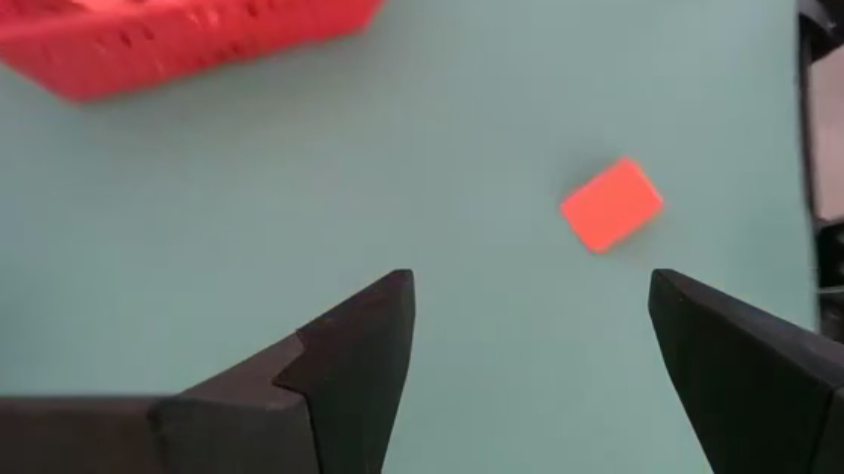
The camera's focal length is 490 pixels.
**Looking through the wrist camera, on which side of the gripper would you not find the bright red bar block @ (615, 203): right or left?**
left

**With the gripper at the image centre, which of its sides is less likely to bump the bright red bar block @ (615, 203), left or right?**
left

